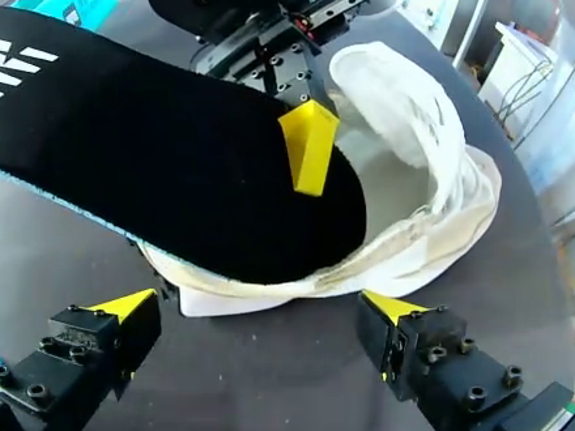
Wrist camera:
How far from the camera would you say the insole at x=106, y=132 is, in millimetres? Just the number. 60
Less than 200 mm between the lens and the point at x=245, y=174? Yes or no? Yes
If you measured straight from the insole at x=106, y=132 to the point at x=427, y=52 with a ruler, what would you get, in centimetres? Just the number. 49.3
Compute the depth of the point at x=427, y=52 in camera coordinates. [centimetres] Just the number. 36.8
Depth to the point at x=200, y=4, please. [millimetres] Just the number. 116
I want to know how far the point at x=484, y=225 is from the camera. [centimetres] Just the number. 17.6
